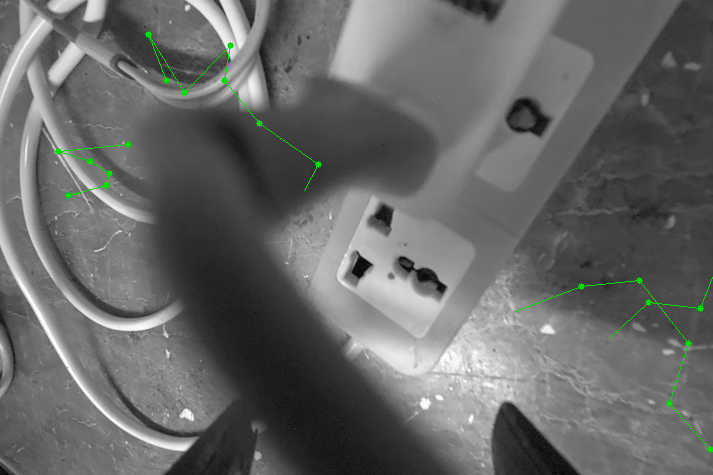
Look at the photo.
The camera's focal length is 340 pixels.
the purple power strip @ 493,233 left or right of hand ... Right.
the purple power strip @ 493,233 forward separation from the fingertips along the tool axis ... 19 mm.
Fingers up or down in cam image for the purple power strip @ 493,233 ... Up.
